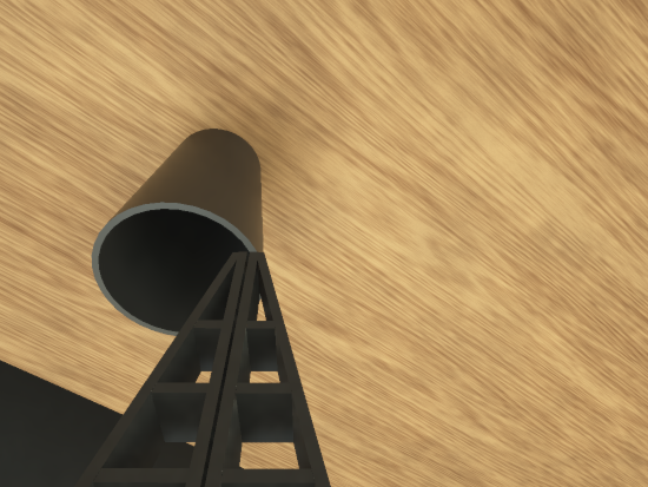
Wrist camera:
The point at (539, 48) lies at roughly 26.9 centimeters from the camera.
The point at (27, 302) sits 36.9 centimeters from the camera.
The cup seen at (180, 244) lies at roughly 28.2 centimeters from the camera.
